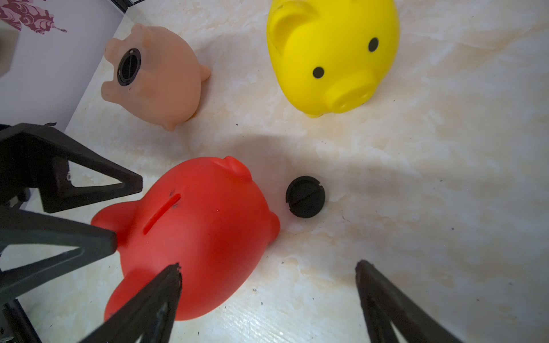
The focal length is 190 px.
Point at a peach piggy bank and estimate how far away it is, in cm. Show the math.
Position in the image: (154, 76)
Endpoints: (135, 115), (171, 31)
Size in pixels = sqrt((171 - 135)**2 + (115 - 31)**2) = 91 px
Real size ~ 10.8 cm
Distance from the camera = focal length * real size / size in pixels = 190 * 10.8 / 91 = 22.5 cm
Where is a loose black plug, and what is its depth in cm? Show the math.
Position in the image: (305, 196)
Endpoints: (288, 204), (324, 189)
Size in pixels = sqrt((324 - 288)**2 + (204 - 189)**2) = 39 px
Real size ~ 3.7 cm
Distance from the camera = focal length * real size / size in pixels = 190 * 3.7 / 39 = 18.0 cm
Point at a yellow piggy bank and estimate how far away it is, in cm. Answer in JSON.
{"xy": [332, 53], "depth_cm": 13.0}
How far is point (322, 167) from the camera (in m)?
0.193
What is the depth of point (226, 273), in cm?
12.0
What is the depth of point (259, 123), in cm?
24.3
